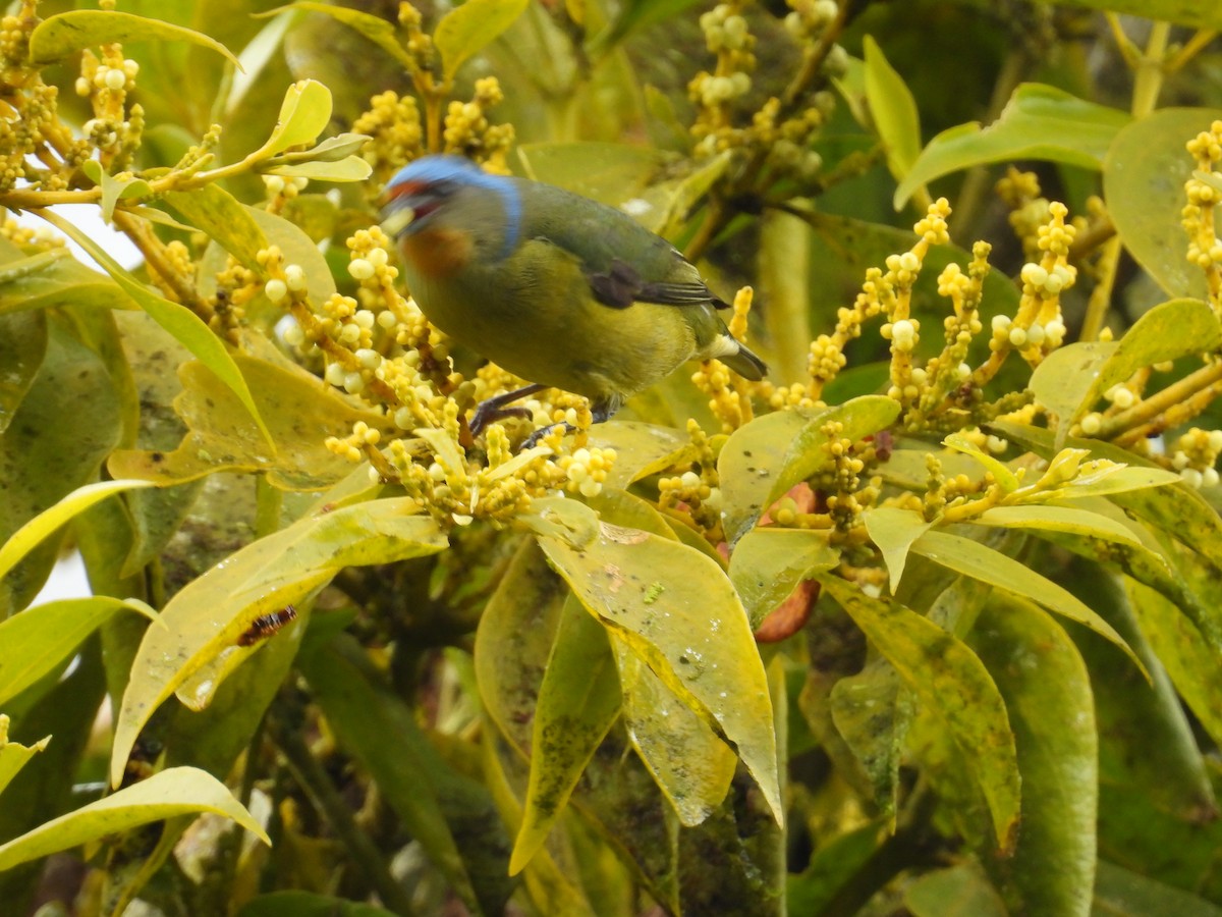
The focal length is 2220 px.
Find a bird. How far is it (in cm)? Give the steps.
Pixel: (552, 286)
Edges: (384, 206), (762, 378)
Span in the image = √((762 - 384)² + (378 - 206)²) = 415 px
Physical span ≈ 10.2 cm
Depth = focal length × physical span / span in the image = 2220 × 10.2 / 415 = 54.6 cm
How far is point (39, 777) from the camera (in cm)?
47.7
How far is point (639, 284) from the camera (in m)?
0.553
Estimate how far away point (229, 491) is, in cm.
47.7
